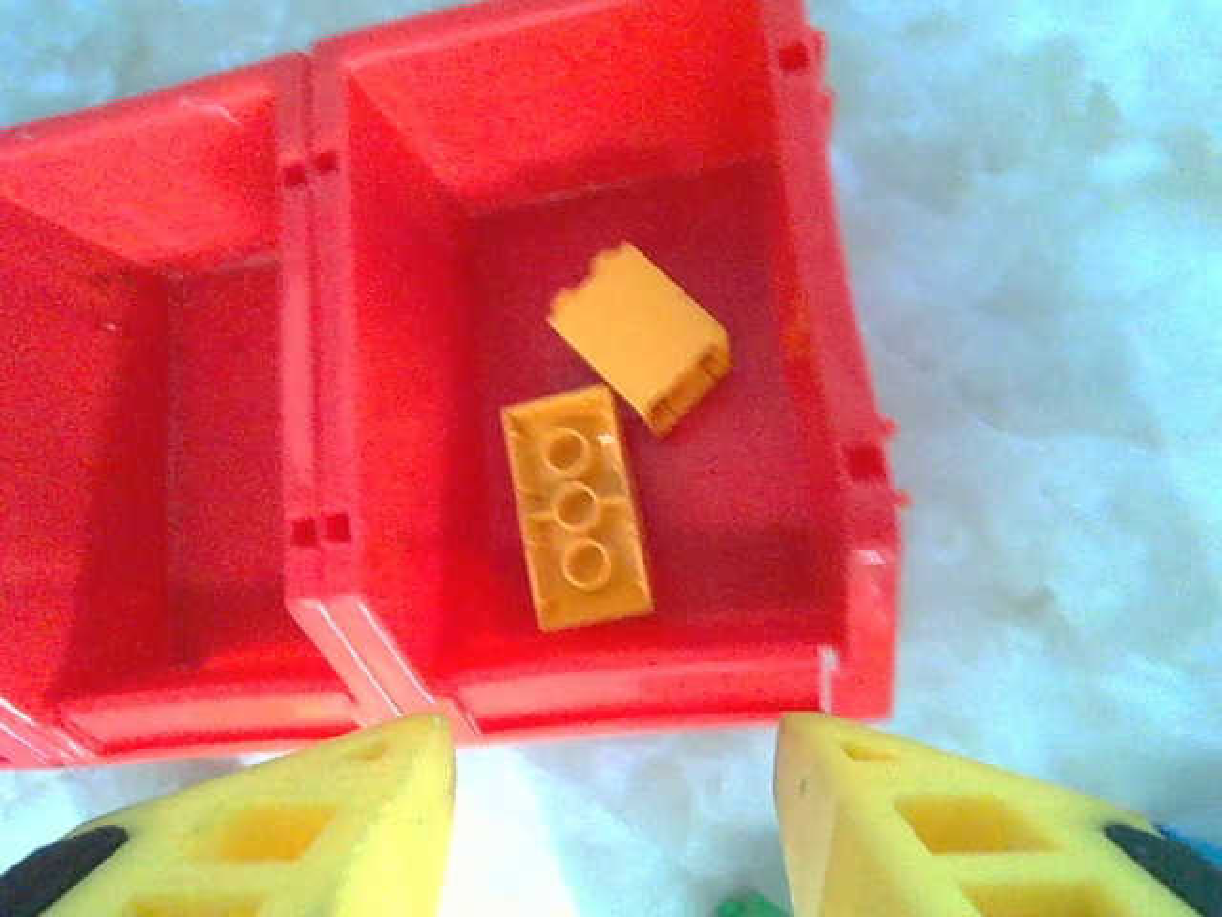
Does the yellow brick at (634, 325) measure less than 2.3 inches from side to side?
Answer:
Yes
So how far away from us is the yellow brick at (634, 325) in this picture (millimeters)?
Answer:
Approx. 204 millimeters
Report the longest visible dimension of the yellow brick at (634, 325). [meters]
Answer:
Approx. 0.048 meters
